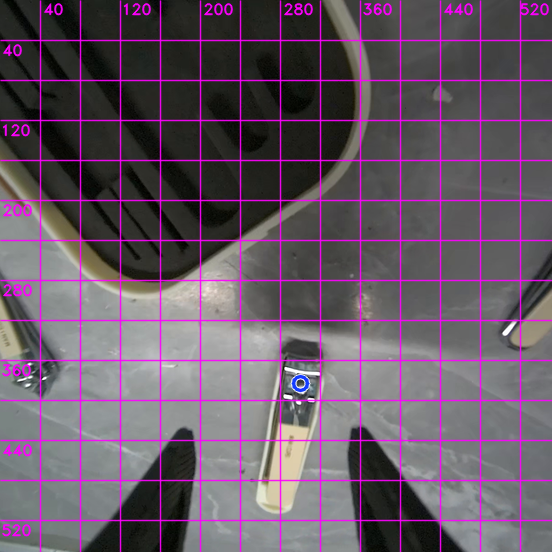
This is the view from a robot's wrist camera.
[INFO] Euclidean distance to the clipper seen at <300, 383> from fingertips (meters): 0.034
